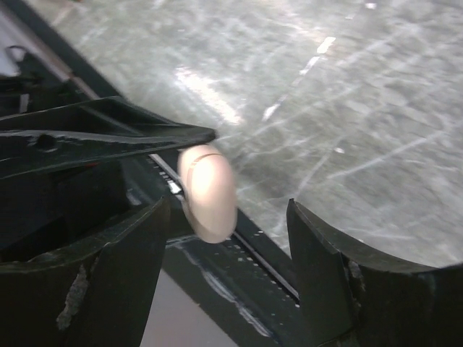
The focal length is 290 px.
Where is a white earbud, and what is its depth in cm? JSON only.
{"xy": [206, 173], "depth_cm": 13.7}
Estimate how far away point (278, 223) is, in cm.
34.6
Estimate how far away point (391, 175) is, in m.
0.293
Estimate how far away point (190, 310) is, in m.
0.414
